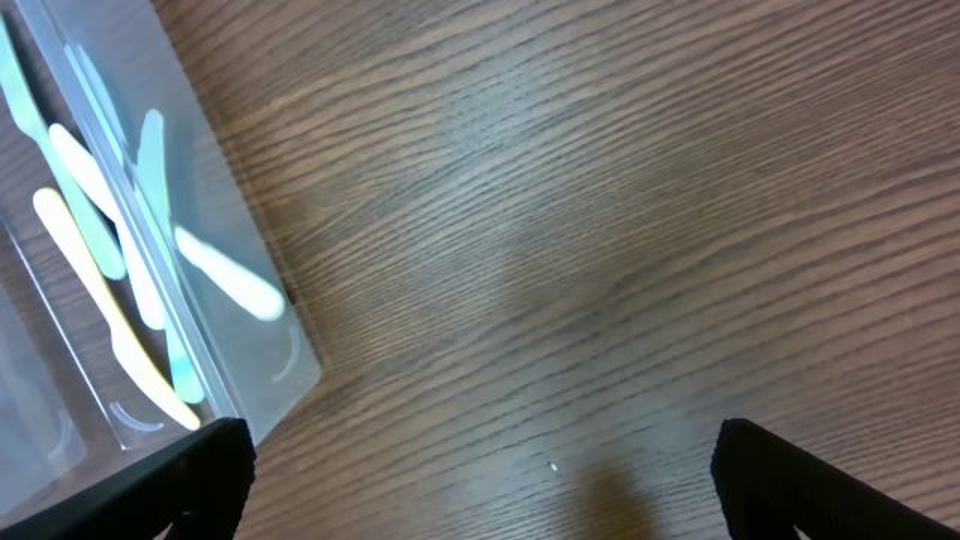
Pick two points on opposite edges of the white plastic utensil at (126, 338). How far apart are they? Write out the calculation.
Physical size ≈ 16.7 cm
Edges: (36, 192), (178, 422)
Size in the image = √((178 - 36)² + (422 - 192)²) = 270 px
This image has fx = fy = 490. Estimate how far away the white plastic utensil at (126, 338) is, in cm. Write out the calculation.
Depth = focal length × physical size / size in the image = 490 × 16.7 / 270 = 30.3 cm
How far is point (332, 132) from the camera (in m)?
0.275
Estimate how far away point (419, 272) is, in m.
0.279
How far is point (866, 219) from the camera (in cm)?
24.0
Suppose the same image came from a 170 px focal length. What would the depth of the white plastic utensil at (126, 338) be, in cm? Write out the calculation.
Depth = focal length × physical size / size in the image = 170 × 16.7 / 270 = 10.5 cm
